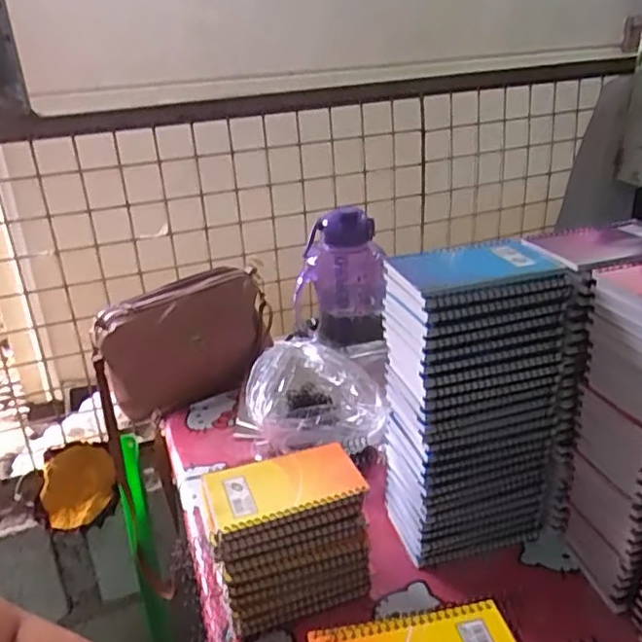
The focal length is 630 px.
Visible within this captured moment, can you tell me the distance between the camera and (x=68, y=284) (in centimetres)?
93.4

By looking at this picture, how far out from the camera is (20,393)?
3.223ft

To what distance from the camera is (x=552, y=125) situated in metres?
1.162

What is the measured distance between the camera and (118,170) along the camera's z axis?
2.943 feet

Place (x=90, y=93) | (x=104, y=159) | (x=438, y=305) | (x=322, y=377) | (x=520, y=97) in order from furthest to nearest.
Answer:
(x=90, y=93) > (x=520, y=97) > (x=104, y=159) > (x=322, y=377) > (x=438, y=305)

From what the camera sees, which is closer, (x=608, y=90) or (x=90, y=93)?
(x=608, y=90)

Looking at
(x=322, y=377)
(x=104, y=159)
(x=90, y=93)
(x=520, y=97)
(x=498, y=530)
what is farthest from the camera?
(x=90, y=93)

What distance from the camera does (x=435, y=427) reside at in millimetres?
546

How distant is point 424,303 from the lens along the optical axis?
0.500 meters

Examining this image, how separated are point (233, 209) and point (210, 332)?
201 mm

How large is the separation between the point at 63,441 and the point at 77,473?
58 millimetres

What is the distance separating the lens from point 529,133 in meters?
1.161

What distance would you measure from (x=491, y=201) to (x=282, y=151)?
1.404 feet

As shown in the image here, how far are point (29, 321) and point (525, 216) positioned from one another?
0.896 m

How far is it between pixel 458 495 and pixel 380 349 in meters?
0.344

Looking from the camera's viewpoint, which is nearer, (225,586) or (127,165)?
(225,586)

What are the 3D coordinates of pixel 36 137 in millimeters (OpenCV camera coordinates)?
(-379, -244, 842)

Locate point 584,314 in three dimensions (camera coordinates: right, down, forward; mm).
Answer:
(227, -5, 544)

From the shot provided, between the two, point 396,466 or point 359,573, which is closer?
point 359,573

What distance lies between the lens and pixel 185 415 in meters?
0.879

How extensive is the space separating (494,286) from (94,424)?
0.755m

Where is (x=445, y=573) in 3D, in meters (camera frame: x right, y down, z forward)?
(0.119, 0.239, 0.599)

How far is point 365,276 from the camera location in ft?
3.001
